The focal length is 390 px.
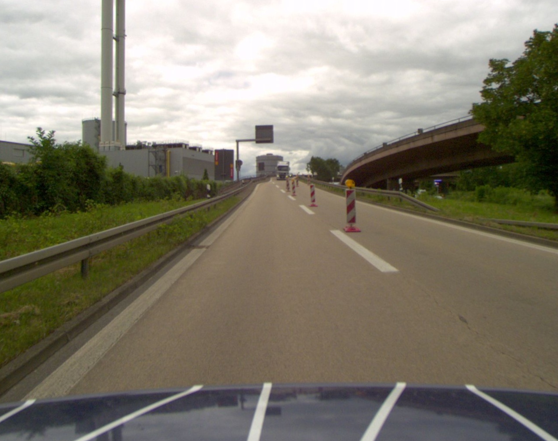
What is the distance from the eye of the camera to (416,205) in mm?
17583

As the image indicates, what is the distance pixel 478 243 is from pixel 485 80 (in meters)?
11.0

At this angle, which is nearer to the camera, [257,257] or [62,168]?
[257,257]

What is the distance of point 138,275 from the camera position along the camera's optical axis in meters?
6.56

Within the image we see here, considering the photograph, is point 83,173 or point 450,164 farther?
point 450,164

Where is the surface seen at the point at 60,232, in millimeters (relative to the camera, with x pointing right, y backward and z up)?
(-6091, -10937, -300)

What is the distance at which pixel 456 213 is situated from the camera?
14.8 metres

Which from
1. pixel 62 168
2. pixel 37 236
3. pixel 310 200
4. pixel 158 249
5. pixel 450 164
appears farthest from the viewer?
pixel 450 164

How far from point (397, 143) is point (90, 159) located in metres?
32.7

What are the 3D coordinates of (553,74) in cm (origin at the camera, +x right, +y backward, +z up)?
(980, -1396, 521)

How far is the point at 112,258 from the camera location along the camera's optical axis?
670cm

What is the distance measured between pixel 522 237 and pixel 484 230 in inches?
59.6

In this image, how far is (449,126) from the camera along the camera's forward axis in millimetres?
34136

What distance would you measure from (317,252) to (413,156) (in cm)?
3997

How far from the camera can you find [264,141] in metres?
59.6

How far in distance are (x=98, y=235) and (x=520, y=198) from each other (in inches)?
783

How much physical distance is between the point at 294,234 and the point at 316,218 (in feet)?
13.8

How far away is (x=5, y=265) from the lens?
7179mm

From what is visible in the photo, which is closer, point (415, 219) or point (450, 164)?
point (415, 219)

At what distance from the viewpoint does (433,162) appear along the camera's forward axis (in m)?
43.1

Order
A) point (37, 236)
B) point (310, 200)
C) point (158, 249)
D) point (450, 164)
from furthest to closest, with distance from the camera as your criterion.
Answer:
point (450, 164) > point (310, 200) > point (37, 236) > point (158, 249)

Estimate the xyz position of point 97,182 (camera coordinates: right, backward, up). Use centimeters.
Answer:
(-899, -1927, 194)

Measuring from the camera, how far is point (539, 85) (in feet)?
47.3
